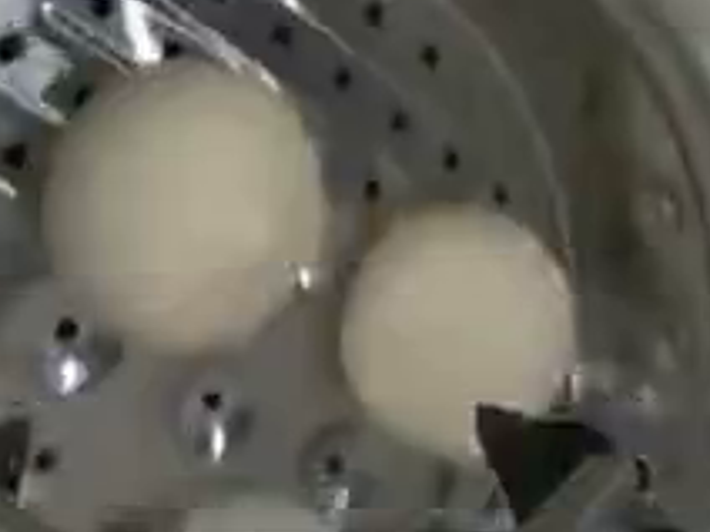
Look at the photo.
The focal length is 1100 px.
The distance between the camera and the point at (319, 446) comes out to 35 cm.
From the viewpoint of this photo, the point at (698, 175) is 33 cm away.
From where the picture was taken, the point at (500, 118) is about 37 cm away.
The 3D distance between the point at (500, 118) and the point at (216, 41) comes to 11 cm.
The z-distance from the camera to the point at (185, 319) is 26 cm.
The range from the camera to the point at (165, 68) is 28 cm.
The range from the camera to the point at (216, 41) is 30 cm.
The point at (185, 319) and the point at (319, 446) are 10 cm apart.
